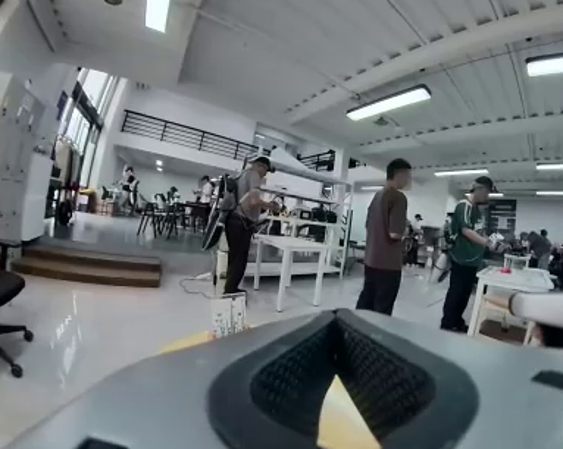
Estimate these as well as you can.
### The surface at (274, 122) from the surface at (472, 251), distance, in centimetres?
about 358.1 cm

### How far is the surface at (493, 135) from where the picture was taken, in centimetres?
about 228.1 cm

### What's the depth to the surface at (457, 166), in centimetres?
about 406.9 cm

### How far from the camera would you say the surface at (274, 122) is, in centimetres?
about 372.4 cm

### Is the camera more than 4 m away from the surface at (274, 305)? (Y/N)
N

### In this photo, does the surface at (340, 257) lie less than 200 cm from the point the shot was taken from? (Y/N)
N

